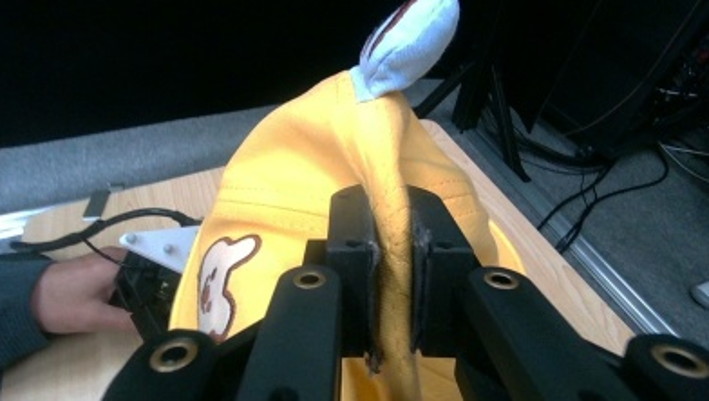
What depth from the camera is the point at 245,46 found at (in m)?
1.311

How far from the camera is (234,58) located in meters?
1.329

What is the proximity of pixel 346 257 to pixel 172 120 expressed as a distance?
1528 mm

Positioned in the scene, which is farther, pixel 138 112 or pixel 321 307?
pixel 138 112

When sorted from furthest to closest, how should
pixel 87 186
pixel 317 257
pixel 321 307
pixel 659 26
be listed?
pixel 87 186, pixel 659 26, pixel 317 257, pixel 321 307

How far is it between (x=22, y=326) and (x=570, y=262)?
1337mm

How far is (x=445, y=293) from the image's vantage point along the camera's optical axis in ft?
0.258

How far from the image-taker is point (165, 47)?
120.8 centimetres

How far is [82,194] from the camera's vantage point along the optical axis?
1.245 metres

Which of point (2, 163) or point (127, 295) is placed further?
point (2, 163)

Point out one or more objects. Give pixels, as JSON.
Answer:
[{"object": "fabric", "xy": [321, 165]}, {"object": "ear", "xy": [409, 40]}]

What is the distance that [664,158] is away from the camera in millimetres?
1638

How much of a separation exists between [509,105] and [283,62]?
2.880ft

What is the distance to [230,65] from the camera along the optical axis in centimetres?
134.4

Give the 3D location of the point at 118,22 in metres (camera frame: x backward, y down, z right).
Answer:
(-1.100, -0.511, -0.676)

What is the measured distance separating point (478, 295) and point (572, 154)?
174.2 centimetres

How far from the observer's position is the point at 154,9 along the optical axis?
111.3cm

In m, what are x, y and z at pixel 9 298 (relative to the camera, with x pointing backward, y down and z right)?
(-0.312, 0.081, -0.283)
